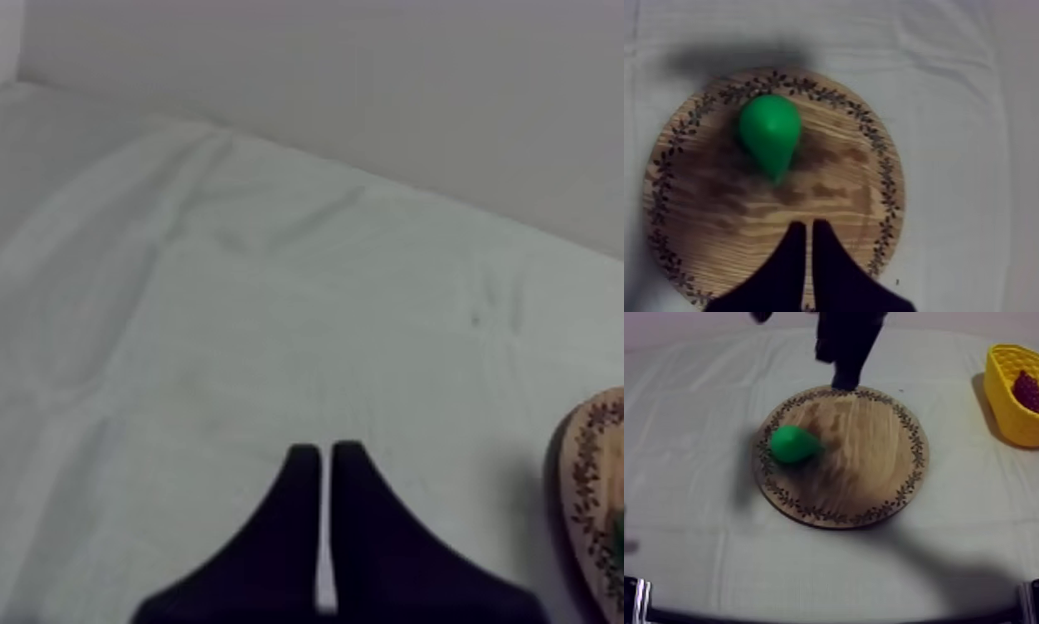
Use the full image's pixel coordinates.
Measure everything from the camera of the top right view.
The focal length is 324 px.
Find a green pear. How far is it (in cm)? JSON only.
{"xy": [770, 133], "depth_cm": 29.7}
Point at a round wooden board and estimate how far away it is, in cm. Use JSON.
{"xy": [857, 207], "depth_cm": 38.4}
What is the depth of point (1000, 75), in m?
0.473
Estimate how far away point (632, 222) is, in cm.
29.6
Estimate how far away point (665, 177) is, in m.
0.305
